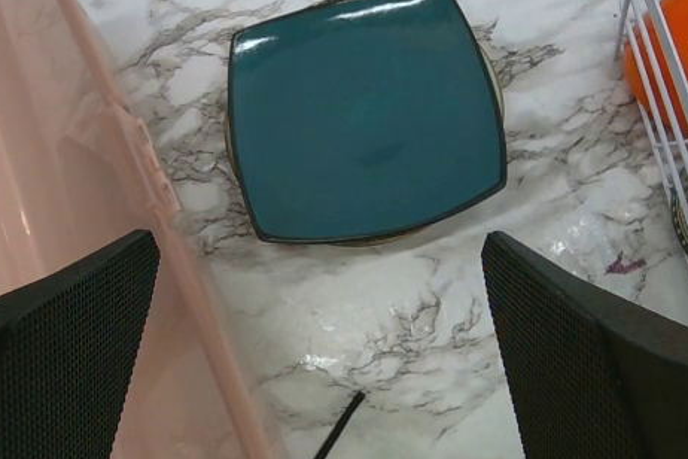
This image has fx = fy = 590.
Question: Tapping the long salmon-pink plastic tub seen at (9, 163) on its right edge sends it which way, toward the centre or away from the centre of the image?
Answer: away from the centre

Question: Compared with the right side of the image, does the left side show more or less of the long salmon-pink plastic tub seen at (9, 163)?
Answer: more

